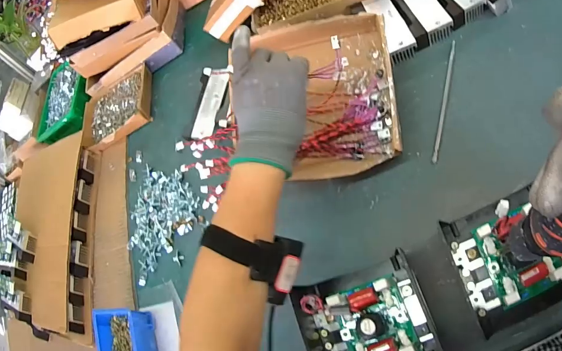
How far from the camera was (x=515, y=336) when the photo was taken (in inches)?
12.34

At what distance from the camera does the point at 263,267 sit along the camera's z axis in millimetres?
319

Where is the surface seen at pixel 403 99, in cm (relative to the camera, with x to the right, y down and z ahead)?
(16.7, -10.3, 47.1)

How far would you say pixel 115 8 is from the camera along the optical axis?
58.2cm

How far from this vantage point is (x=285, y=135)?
345 mm

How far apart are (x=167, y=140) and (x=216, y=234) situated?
38.6 centimetres

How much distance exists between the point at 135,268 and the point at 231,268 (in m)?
0.371

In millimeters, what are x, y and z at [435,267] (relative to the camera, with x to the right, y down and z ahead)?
(170, 112, 384)

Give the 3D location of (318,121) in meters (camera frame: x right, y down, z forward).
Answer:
(0.050, -0.073, 0.484)

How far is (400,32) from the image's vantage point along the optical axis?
465 millimetres

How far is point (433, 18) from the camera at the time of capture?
0.455 metres

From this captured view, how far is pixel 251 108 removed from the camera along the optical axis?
0.352 m

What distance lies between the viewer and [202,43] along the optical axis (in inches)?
28.00

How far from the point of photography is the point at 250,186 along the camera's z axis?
325 millimetres
